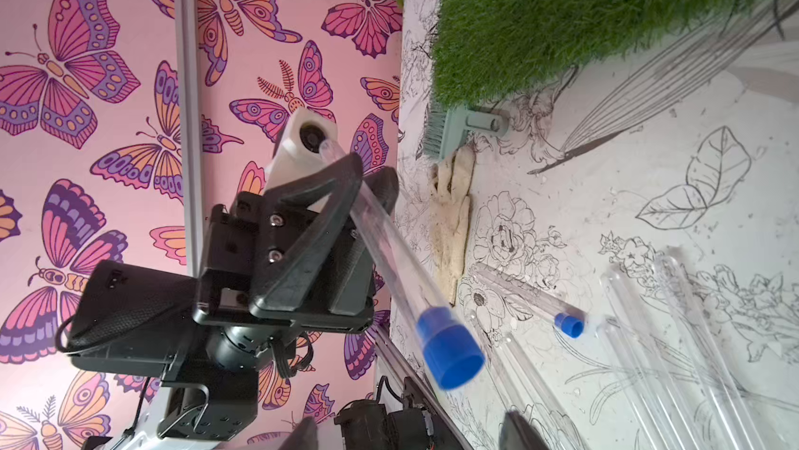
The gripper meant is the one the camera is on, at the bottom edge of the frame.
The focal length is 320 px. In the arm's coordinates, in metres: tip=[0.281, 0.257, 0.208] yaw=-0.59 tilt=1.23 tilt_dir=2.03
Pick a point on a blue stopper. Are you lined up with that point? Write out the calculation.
Blue stopper: at (449, 352)
Spot straight below the gripper: (763, 361)
Gap right in the image ≈ 0.011 m, ignoring height (the point only appears left of the landing spot because of the viewpoint)
Gap up in the image ≈ 0.025 m
Image right, in the arm's axes = (cos(yaw), sin(yaw)) = (cos(-0.59), sin(-0.59)) = (0.831, -0.556)
Image up, in the arm's axes = (-sin(yaw), cos(yaw)) = (0.556, 0.831)
Move = gap right * image right + gap up * image up = 0.011 * (0.831, -0.556) + 0.025 * (0.556, 0.831) = (0.023, 0.015) m
New position = tip + move = (0.281, 0.257) + (0.023, 0.015) = (0.304, 0.272) m
Length of the move = sqrt(0.023^2 + 0.015^2) = 0.027 m
Lined up (within 0.02 m)? 0.027 >= 0.02, so no
